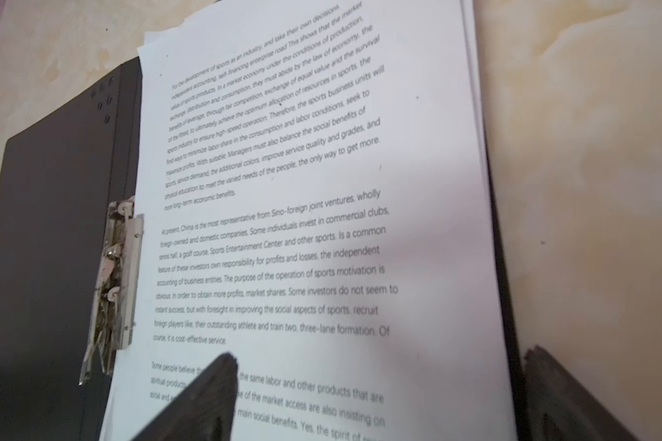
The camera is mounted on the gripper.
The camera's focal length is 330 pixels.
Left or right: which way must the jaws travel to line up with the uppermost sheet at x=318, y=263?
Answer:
Left
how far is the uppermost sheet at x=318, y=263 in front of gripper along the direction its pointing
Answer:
4.6 cm
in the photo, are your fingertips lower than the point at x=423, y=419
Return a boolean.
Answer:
False
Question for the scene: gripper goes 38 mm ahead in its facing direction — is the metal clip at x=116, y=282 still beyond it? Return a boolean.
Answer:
True
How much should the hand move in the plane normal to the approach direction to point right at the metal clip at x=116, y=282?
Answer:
Left: 15.5 cm and down: 5.4 cm
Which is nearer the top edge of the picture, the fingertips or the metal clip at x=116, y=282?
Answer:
The metal clip at x=116, y=282
